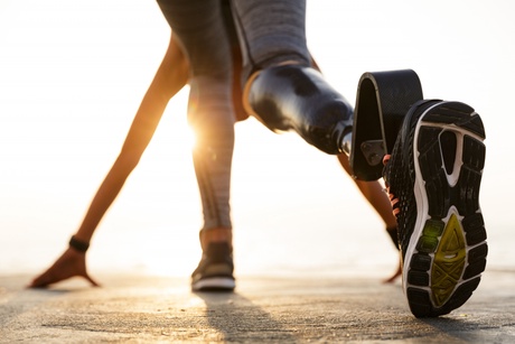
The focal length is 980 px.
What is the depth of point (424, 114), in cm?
124.1
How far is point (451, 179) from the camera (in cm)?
123.9
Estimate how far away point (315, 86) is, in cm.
139.7
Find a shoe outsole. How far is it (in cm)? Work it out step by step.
Pixel: (446, 210)
Opposite edges: (439, 315), (452, 102)
Size in pixels = sqrt((452 - 439)**2 + (315 - 102)**2) = 213 px
Physical size ~ 27.0 cm
Distance = focal length * physical size / size in pixels = 980 * 27.0 / 213 = 124.2 cm
